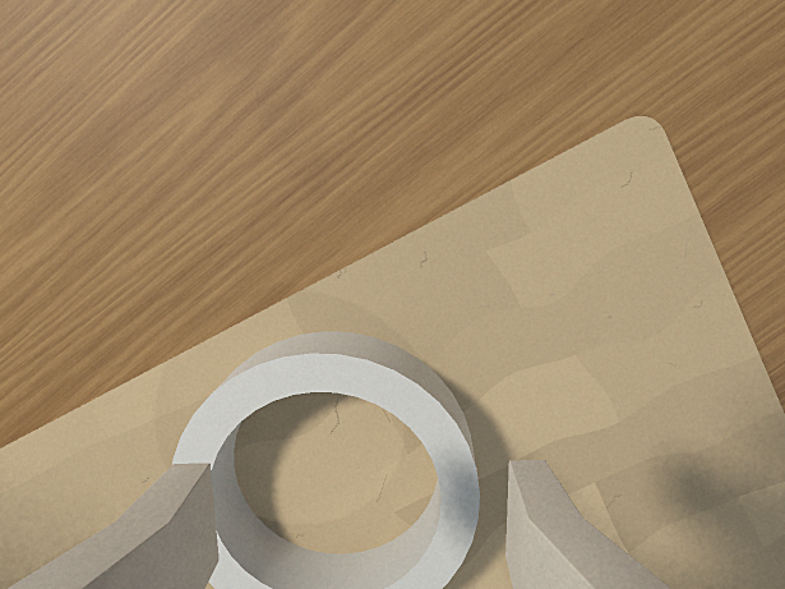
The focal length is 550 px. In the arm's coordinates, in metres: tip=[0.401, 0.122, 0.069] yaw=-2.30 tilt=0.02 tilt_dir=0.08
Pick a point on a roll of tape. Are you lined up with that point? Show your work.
Roll of tape: at (365, 378)
Going straight down, the gripper lands at: (387, 372)
Gap right in the picture ~ -0.006 m
Gap up in the picture ~ -0.002 m
Picture right, in the arm's axes = (cos(yaw), sin(yaw)) = (cos(-2.30), sin(-2.30)) = (-0.666, -0.746)
Picture up, in the arm's axes = (-sin(yaw), cos(yaw)) = (0.746, -0.666)
Move = gap right * picture right + gap up * picture up = -0.006 * (-0.666, -0.746) + (-0.002) * (0.746, -0.666) = (0.003, 0.006) m
Goal = tip + move = (0.401, 0.122) + (0.003, 0.006) = (0.404, 0.128) m
Distance to move = sqrt(0.003**2 + 0.006**2) = 0.007 m
Lined up (within 0.02 m)? 0.007 < 0.02, so yes
